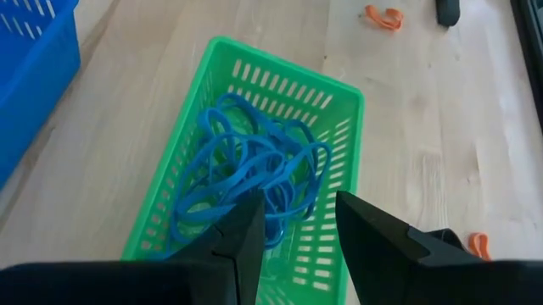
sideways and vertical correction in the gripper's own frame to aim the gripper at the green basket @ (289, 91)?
Right: 0.002m and up: 0.027m
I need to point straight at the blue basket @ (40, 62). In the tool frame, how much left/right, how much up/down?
Left: 0.134m and up: 0.050m
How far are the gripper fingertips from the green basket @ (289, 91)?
0.114m
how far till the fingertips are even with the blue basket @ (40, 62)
0.056m
